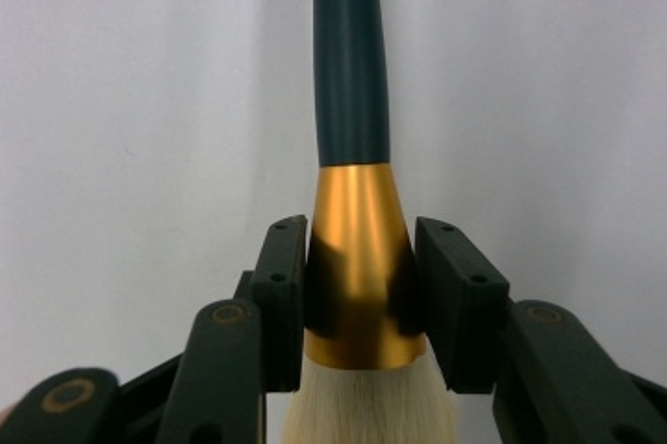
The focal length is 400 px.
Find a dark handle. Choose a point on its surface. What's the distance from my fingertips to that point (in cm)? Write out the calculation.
Where the fingertips would meet: pixel (364, 245), depth: about 11.2 cm
Dark handle: pixel (352, 84), depth: about 8.1 cm
Ahead = object depth - fingertip depth = 8.1 - 11.2 = -3.1 cm
Right of the fingertips: about -0.5 cm
Down from the fingertips: about -3.5 cm
Straight-line distance = sqrt(ahead^2 + right^2 + down^2) = sqrt((-3.1)^2 + (-0.5)^2 + (-3.5)^2) = 4.7 cm
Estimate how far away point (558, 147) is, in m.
0.119
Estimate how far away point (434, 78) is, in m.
0.118
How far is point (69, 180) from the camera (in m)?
0.132
